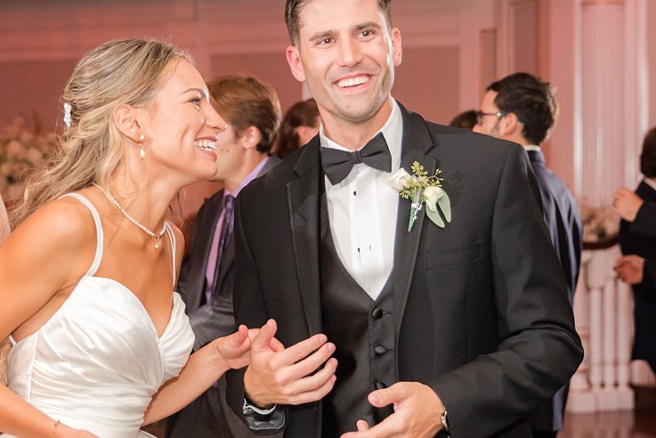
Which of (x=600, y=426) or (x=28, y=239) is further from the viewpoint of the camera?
(x=600, y=426)

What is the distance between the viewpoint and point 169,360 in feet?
7.92

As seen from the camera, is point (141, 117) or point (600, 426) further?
point (600, 426)

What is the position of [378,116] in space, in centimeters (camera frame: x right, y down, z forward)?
(9, -19, 234)

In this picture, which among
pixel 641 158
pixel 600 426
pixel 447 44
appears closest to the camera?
pixel 641 158

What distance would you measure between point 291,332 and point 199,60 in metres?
10.1

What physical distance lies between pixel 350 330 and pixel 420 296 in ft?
0.46

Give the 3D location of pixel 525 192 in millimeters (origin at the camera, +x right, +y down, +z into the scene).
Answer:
(354, -48, 2280)

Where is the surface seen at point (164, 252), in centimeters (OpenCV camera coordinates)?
(-32, 7, 247)

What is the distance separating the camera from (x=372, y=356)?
2223 millimetres

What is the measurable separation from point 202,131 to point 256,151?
1.95 m

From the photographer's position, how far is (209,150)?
239cm

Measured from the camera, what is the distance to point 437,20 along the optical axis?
11.7 meters

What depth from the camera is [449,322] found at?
2203 millimetres

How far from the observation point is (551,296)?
2215 millimetres

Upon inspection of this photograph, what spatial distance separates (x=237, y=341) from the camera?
7.44 feet

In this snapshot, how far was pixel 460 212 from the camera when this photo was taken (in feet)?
7.30

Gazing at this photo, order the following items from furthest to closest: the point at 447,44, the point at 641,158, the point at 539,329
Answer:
the point at 447,44 > the point at 641,158 > the point at 539,329

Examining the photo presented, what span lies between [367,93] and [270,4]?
992 centimetres

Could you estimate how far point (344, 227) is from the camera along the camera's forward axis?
2.30 m

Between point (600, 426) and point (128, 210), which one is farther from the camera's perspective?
point (600, 426)

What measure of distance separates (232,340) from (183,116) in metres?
0.43

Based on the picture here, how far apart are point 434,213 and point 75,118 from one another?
0.75m
